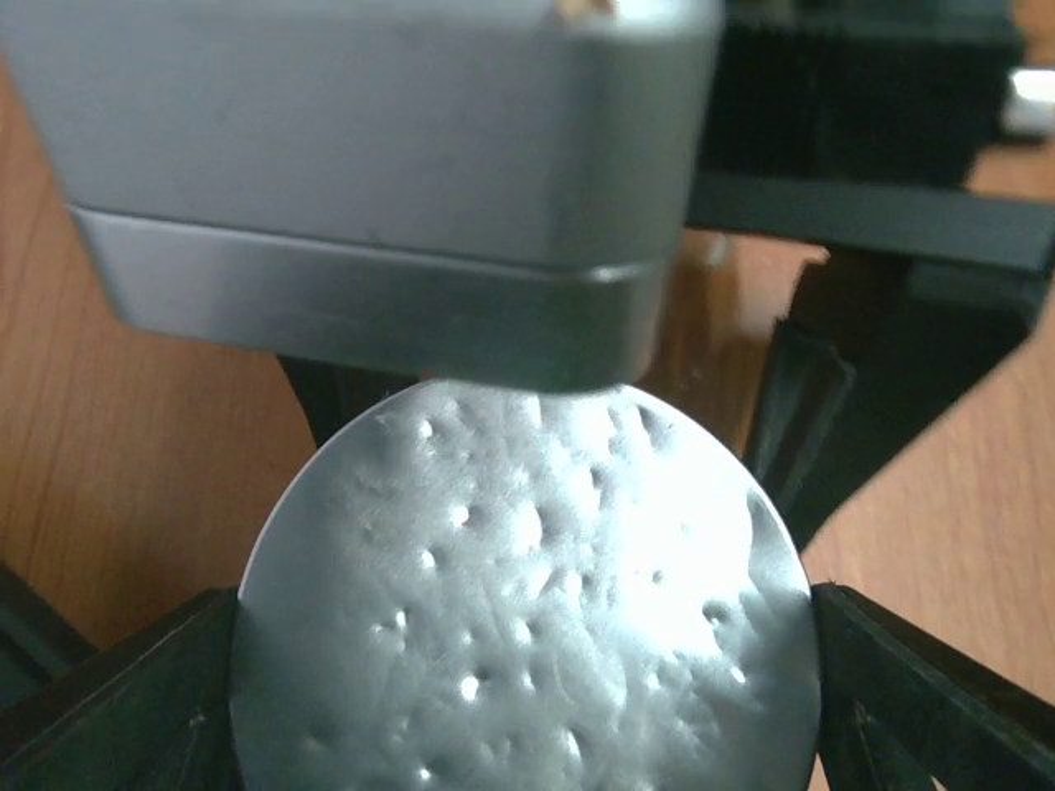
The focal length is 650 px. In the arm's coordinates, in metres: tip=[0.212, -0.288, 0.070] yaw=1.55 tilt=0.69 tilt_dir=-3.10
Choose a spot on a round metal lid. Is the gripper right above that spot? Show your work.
Round metal lid: pixel (506, 589)
Going straight down, the gripper lands at: (526, 631)
Gap right in the picture ≈ -0.002 m
Gap up in the picture ≈ 0.006 m
Picture right, in the arm's axes = (cos(yaw), sin(yaw)) = (cos(1.55), sin(1.55)) = (0.021, 1.000)
Picture up, in the arm's axes = (-sin(yaw), cos(yaw)) = (-1.000, 0.021)
Move = gap right × picture right + gap up × picture up = -0.002 × (0.021, 1.000) + 0.006 × (-1.000, 0.021) = (-0.006, -0.002) m
Target = tip + move = (0.212, -0.288) + (-0.006, -0.002) = (0.206, -0.290) m
Length of the move = √((-0.006)² + (-0.002)²) = 0.006 m
Lined up (within 0.02 m)? 0.006 < 0.02, so yes
